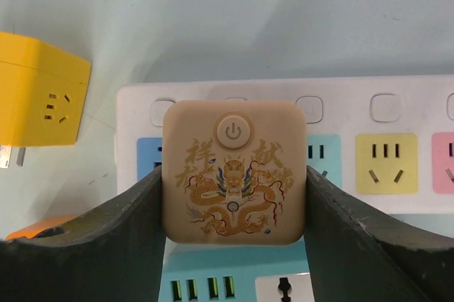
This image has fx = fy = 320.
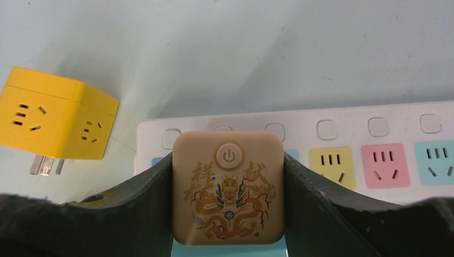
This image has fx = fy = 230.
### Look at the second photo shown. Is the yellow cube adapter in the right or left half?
Left

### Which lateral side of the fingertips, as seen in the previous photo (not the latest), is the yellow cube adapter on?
Left

